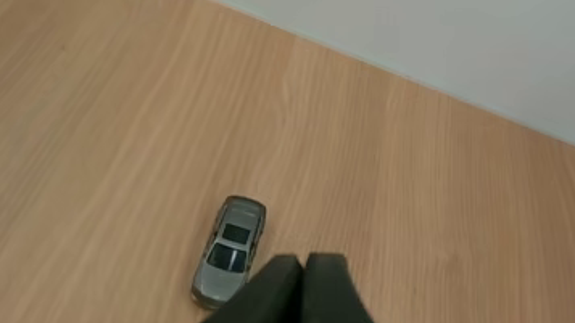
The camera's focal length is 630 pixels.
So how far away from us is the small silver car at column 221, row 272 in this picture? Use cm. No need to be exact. About 32 centimetres
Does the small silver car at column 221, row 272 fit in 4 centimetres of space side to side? Yes
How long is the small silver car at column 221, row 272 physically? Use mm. About 62 millimetres
